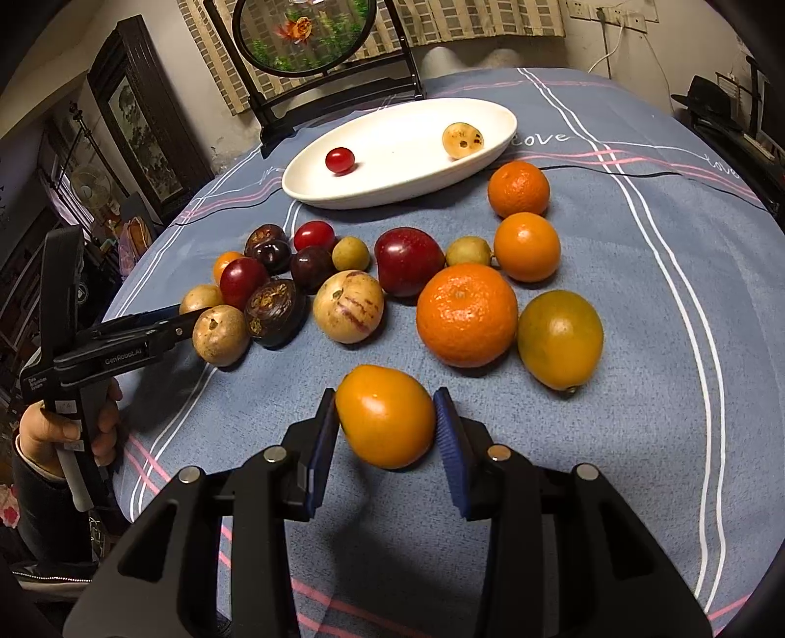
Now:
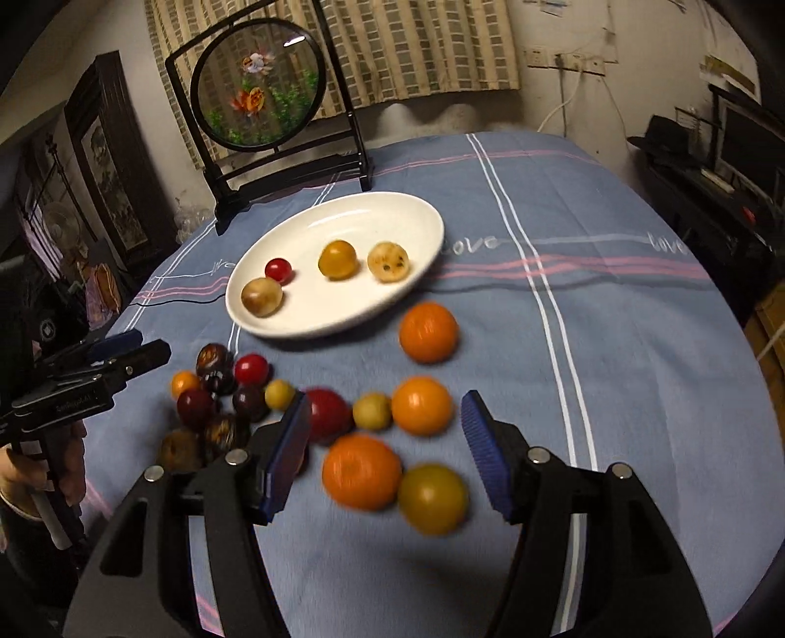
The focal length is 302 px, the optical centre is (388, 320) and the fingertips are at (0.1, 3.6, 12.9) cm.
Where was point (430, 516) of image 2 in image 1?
[563, 356]
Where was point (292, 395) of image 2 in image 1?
[366, 254]
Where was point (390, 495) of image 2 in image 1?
[508, 338]
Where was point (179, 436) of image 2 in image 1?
[221, 310]
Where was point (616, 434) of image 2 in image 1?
[718, 300]
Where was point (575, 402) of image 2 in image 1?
[673, 268]
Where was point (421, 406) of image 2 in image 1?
[532, 238]
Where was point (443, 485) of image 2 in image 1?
[579, 316]
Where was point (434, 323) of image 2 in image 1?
[530, 175]
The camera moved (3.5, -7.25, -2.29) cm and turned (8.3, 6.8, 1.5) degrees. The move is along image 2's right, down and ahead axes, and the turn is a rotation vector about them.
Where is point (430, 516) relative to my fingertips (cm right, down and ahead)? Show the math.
Same point in image 1: (563, 356)
Lens distortion: too large to triangulate
Estimated depth ≈ 12.4 cm
Right of the camera ≈ 2.0 cm
Down from the camera ≈ 9.5 cm
Offset = (right, down, depth) - fingertips = (2.0, 9.5, 12.4) - (0.1, 3.6, 12.9) = (1.9, 5.9, -0.5) cm
Would the fingertips close on that exact spot? no
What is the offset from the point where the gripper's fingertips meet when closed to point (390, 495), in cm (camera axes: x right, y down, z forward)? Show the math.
Same point in image 1: (508, 338)
Lens distortion: too large to triangulate
Estimated depth ≈ 14.3 cm
Right of the camera ≈ 0.1 cm
Down from the camera ≈ 9.4 cm
Offset = (right, down, depth) - fingertips = (0.1, 9.4, 14.3) - (0.1, 3.6, 12.9) = (0.0, 5.8, 1.4) cm
Would the fingertips close on that exact spot? no
